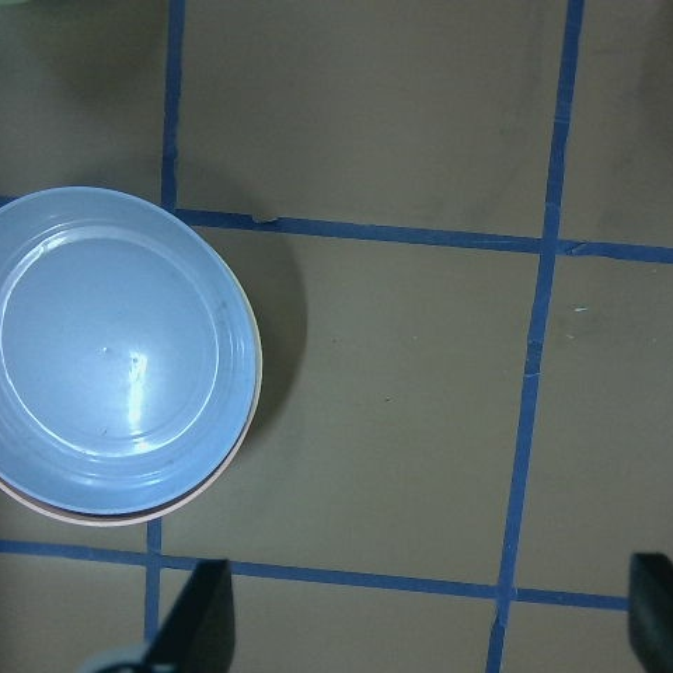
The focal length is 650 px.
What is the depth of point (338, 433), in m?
0.443
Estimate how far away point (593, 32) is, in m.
0.401
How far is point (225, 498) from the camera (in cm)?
45.3
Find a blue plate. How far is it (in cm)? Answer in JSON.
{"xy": [97, 344], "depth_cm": 43.0}
